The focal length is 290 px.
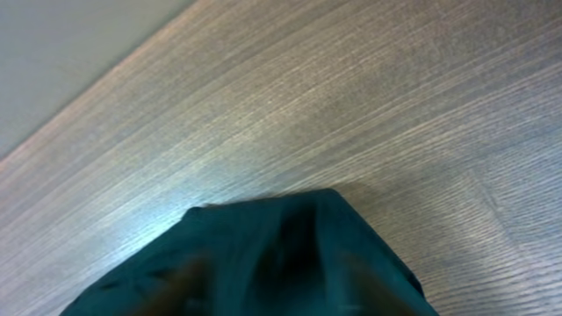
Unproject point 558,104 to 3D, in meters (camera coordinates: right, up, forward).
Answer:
(0.187, 0.036, 0.189)

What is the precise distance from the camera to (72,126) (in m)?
0.36

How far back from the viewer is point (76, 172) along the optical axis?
34.9cm

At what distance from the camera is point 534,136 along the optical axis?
191 mm

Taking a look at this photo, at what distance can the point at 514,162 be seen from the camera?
0.19 m

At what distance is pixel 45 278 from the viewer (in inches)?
13.48

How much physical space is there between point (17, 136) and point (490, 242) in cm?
55.0

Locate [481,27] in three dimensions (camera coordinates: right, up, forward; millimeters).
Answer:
(153, 97, 212)

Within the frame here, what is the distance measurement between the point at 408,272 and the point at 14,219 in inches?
19.05

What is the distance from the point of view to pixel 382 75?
0.764 feet

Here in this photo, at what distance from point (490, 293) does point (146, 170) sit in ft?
1.04

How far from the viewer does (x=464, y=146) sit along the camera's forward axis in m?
0.20

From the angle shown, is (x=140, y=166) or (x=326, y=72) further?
(x=140, y=166)

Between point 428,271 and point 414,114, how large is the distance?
0.12 m

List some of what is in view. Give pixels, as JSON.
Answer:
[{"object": "dark cloth", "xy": [281, 254]}]

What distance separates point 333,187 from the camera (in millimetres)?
234

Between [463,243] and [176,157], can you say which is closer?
[463,243]

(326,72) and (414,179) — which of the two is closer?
(414,179)
